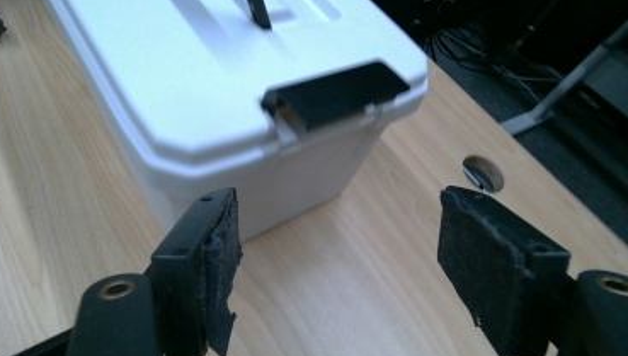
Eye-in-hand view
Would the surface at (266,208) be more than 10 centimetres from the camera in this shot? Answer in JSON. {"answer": true}
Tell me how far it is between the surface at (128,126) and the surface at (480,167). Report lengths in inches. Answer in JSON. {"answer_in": 14.2}
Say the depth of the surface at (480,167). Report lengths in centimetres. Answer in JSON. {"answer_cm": 40.7}
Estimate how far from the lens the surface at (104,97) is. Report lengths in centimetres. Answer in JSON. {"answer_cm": 16.7}
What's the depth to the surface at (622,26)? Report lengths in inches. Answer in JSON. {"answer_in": 48.8}
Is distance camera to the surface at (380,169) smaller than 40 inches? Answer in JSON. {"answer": true}
